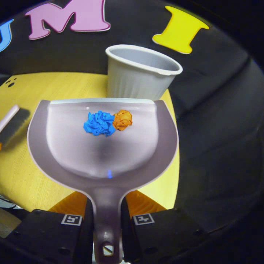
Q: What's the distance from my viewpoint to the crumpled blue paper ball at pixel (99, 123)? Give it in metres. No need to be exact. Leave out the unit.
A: 0.17
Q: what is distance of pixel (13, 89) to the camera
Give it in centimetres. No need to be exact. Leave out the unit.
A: 26
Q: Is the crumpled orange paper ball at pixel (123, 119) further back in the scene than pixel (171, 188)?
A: no
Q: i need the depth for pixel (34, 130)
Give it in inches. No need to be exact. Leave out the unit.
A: 5
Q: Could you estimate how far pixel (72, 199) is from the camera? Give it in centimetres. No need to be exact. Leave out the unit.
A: 9
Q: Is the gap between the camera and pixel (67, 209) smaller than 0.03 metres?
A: no
